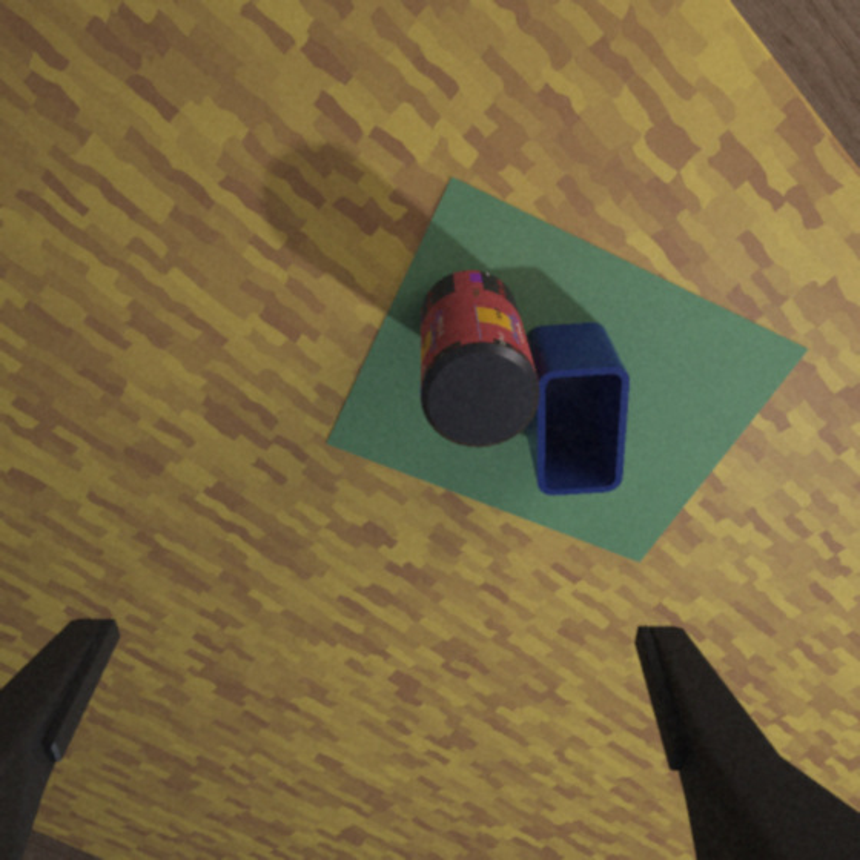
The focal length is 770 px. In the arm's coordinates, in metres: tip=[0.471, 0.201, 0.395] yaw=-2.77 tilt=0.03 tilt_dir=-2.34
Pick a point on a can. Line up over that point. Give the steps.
Can: at (475, 361)
Spot straight below the gripper: (408, 144)
Gap right in the picture ≈ 0.036 m
Gap up in the picture ≈ -0.087 m
Picture right, in the arm's axes = (cos(yaw), sin(yaw)) = (cos(-2.77), sin(-2.77)) = (-0.932, -0.363)
Picture up, in the arm's axes = (-sin(yaw), cos(yaw)) = (0.363, -0.932)
Move = gap right * picture right + gap up * picture up = 0.036 * (-0.932, -0.363) + (-0.087) * (0.363, -0.932) = (-0.065, 0.068) m
Target = tip + move = (0.471, 0.201) + (-0.065, 0.068) = (0.406, 0.269) m
Length of the move = sqrt((-0.065)^2 + 0.068^2) = 0.094 m
Lined up before the move (within 0.02 m)? 0.094 >= 0.02, so no
